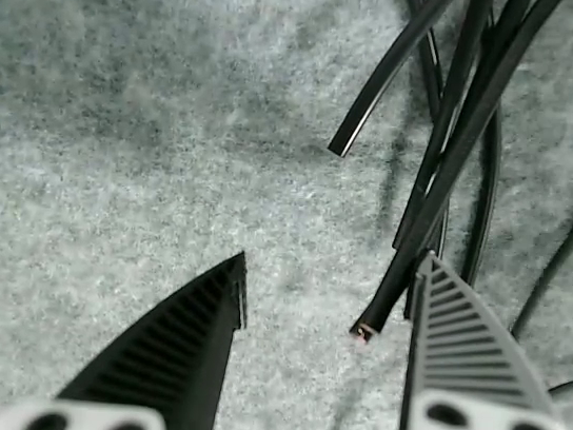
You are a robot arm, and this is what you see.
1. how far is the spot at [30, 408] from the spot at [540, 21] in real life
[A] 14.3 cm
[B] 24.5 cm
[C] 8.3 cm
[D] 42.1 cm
A
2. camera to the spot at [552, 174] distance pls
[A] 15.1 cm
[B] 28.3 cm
A
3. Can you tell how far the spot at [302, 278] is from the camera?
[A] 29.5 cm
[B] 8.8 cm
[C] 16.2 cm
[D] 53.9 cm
C
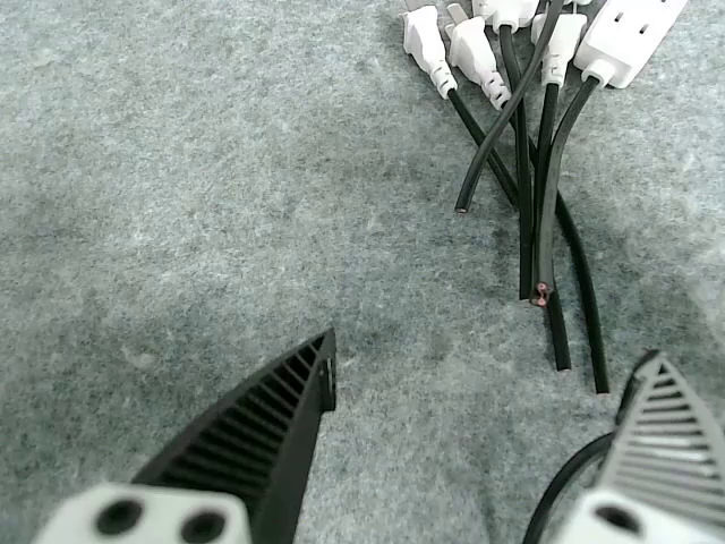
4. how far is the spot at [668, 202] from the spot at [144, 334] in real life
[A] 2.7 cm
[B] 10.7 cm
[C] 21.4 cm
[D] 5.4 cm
C
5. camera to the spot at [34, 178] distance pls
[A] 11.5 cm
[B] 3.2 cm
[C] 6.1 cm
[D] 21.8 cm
D
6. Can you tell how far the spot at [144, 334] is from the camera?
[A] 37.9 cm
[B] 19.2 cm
B
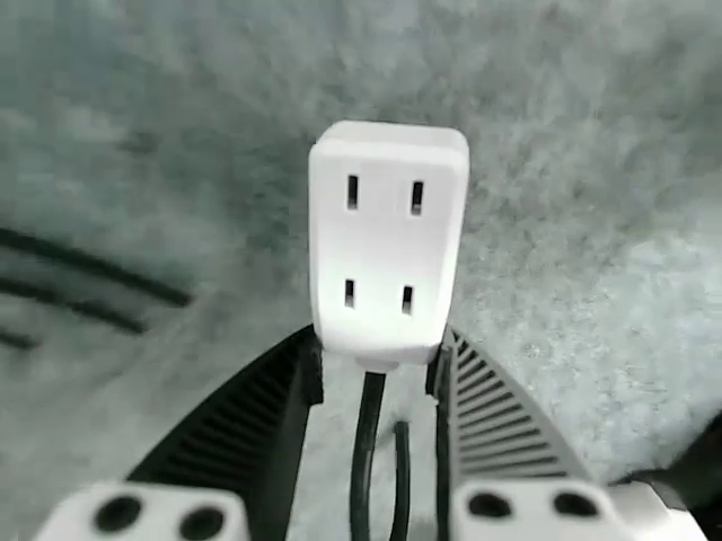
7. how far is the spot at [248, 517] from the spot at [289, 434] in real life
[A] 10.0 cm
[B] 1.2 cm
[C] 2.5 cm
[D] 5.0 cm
C
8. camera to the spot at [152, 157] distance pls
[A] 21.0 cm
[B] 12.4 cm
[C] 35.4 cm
B
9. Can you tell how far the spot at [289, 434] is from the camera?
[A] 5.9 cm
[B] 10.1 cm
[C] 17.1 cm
B
